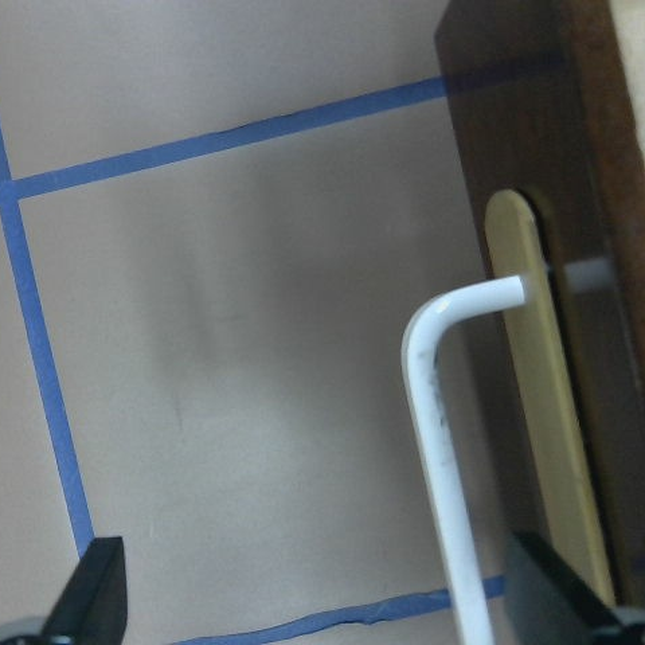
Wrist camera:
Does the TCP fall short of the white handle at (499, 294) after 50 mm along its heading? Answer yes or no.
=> No.
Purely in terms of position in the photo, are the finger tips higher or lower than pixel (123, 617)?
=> Higher.
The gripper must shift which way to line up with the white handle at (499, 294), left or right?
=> Right.
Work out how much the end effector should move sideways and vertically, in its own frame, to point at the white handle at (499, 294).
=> Right: 56 mm, then up: 63 mm.
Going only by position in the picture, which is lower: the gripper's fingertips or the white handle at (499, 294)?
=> The gripper's fingertips.
